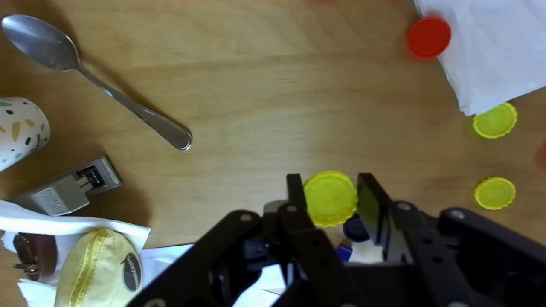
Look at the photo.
1. What's the z-distance of the grey stapler seen at (68, 194) from the camera? No need to be exact. Write numbers in words.
Thirty centimetres.
2. What's the depth to the spot at pixel (53, 174)? No need to be exact. Write numbers in words.
Thirty-six centimetres.
3. Which of the spot at pixel (106, 155) and the spot at pixel (74, 42) is the camera farther from?
The spot at pixel (106, 155).
4. dist the spot at pixel (74, 42) to the grey stapler seen at (68, 194)? No need to be exact. Write numbers in words.
Fourteen centimetres.
